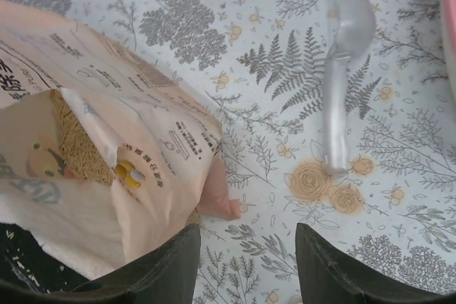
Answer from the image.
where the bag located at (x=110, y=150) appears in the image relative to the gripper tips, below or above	above
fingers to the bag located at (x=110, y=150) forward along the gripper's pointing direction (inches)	1.3
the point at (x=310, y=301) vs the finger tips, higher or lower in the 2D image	lower
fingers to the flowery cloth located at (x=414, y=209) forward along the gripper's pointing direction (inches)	4.0
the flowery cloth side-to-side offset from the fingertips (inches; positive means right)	+6.5
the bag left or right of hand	left
